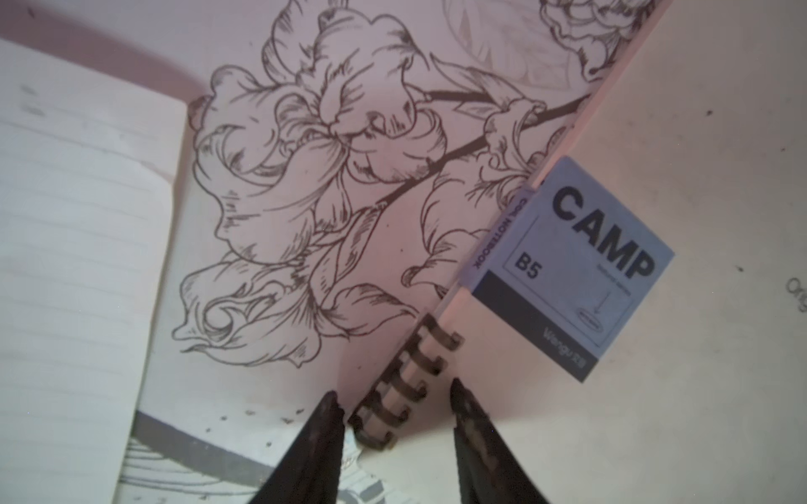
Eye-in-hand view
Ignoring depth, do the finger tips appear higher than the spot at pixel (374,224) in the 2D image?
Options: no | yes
no
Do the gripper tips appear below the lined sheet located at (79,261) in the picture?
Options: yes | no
yes
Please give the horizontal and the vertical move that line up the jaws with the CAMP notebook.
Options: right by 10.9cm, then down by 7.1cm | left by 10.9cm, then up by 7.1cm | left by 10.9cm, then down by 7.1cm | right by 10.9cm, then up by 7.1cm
right by 10.9cm, then up by 7.1cm
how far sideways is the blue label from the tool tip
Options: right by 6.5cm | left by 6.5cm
right by 6.5cm
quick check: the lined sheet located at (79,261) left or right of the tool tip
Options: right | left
left
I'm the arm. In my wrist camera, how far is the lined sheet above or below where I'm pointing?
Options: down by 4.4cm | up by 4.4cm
up by 4.4cm
